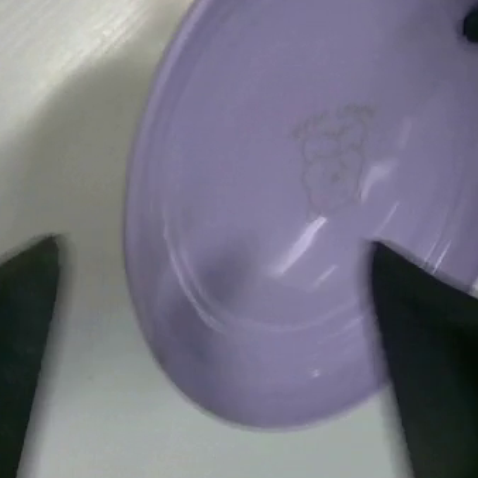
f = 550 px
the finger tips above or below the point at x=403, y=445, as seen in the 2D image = above
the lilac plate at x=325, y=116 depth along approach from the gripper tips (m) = 0.074
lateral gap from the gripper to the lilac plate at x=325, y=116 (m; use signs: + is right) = 0.039
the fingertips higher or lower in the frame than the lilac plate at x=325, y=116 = lower
